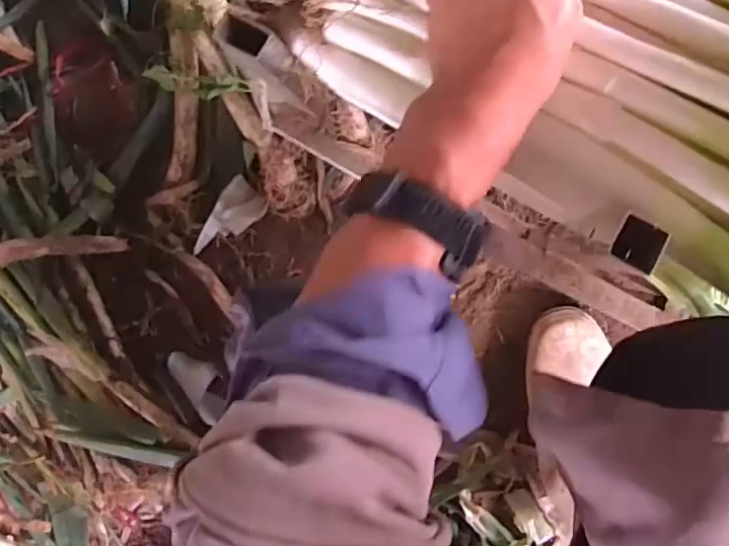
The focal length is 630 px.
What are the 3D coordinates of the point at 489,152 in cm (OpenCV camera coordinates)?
(6.0, -5.8, 29.3)

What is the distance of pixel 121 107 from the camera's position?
30.68 inches

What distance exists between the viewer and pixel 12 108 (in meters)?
0.871

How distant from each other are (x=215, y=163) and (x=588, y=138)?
22.06 inches

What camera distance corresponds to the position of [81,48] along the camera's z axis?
2.667ft

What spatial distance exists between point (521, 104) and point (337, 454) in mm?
189

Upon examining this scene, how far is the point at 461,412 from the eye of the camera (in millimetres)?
279

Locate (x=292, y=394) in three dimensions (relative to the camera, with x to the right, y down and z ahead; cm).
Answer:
(-2.9, 4.7, 23.7)

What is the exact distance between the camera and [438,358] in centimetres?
26.5

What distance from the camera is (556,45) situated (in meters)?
0.293

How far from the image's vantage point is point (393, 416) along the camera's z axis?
0.253 m

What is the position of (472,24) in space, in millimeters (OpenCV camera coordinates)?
(52, -128, 300)

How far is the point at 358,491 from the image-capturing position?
230mm

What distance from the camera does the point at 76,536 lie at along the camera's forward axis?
779 millimetres
